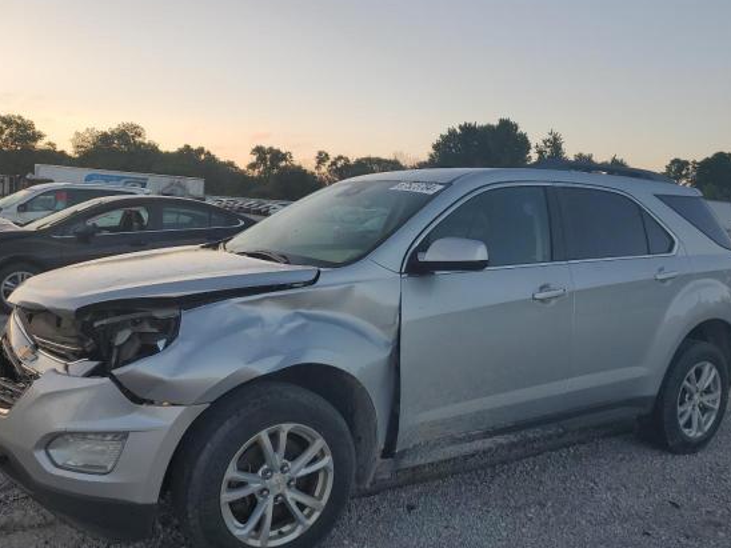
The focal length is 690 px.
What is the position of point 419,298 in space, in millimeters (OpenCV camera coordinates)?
(261, 116, 3347)

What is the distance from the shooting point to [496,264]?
3.72m

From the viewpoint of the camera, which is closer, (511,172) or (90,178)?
(511,172)

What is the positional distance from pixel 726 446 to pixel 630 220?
1834 millimetres

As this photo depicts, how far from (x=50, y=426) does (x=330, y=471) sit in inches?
46.3

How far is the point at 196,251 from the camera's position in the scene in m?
3.97

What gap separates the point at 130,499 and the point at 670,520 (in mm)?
2786

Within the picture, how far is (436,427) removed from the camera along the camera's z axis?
136 inches

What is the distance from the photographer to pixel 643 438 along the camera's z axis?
4.84m

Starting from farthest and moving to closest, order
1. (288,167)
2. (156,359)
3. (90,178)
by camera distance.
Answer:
(288,167) > (90,178) > (156,359)

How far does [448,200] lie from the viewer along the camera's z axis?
3666mm

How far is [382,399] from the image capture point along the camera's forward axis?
325cm

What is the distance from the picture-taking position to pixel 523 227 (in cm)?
394

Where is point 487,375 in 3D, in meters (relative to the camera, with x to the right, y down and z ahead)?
(0.63, 0.53, 3.59)

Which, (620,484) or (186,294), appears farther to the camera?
(620,484)

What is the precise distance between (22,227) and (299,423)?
763 centimetres

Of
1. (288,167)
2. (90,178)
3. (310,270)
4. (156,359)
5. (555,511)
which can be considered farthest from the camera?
(288,167)

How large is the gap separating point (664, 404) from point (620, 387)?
48 cm

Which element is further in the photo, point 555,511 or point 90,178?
point 90,178

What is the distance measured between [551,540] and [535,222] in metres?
1.72

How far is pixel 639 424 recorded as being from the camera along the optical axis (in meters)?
4.77

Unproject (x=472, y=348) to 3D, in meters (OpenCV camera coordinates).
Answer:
(0.54, 0.38, 3.51)

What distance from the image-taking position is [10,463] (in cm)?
283
